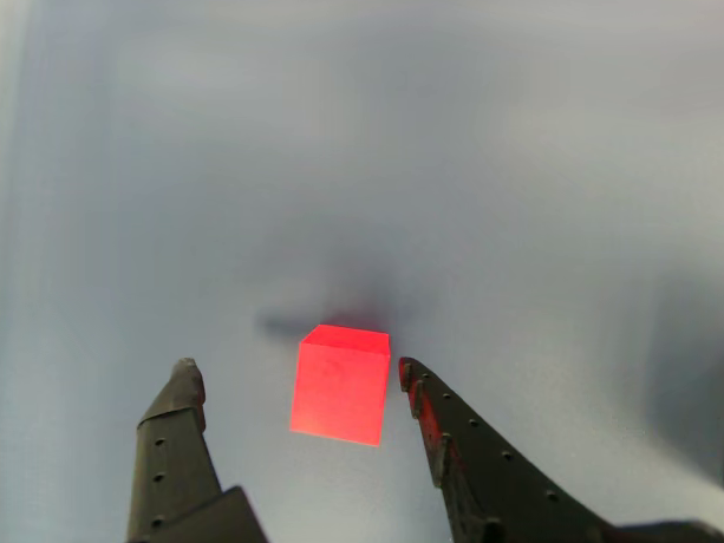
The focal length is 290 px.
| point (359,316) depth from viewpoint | 15.5 cm |
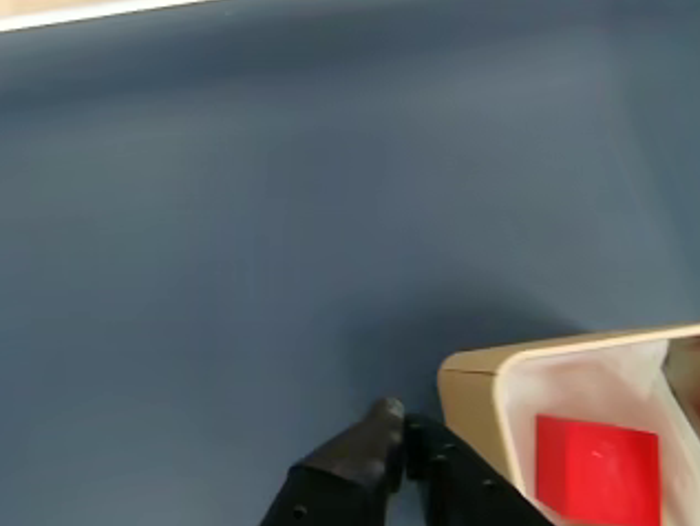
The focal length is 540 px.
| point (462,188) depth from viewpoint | 15.6 cm |
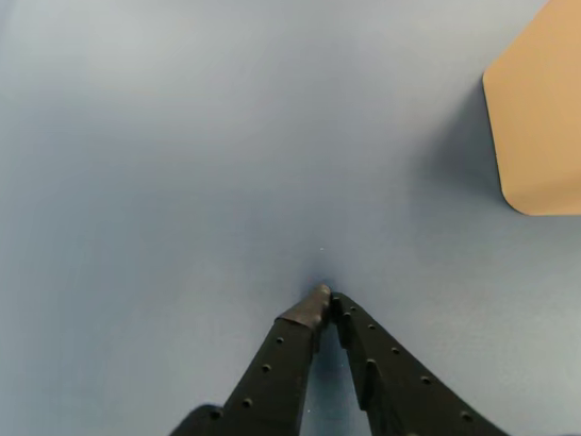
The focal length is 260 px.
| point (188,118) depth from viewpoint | 13.9 cm |
